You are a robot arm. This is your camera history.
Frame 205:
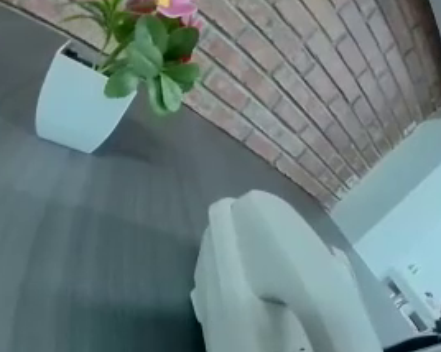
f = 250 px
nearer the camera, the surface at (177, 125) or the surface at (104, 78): surface at (104, 78)
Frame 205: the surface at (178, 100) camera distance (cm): 22
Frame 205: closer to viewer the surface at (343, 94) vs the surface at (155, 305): surface at (155, 305)
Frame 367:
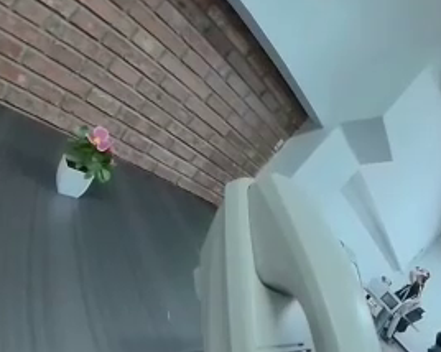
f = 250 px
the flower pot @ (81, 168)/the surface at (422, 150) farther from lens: surface at (422, 150)
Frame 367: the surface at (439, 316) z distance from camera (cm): 315
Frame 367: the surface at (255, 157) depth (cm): 131
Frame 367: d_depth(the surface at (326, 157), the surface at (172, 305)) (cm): 79
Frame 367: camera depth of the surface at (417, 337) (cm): 327
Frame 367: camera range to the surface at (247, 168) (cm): 132
